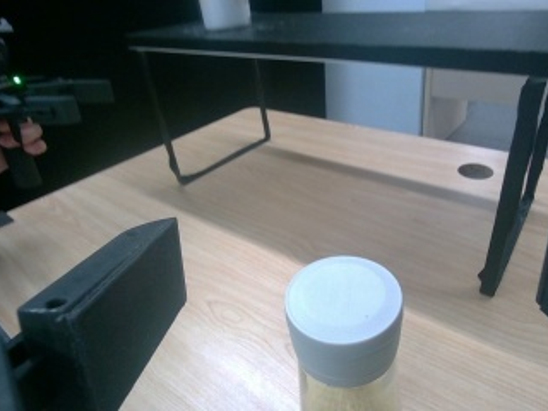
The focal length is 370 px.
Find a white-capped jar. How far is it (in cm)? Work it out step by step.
Position in the image: (345, 338)
Opposite edges: (290, 333), (399, 333)
Apparent size = 399 - 290 = 109 px
Actual size ≈ 6.2 cm
Depth = focal length · actual size / apparent size = 370 · 6.2 / 109 = 21.0 cm
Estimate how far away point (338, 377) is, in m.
0.210
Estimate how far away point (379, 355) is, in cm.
20.7
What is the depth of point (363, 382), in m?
0.214
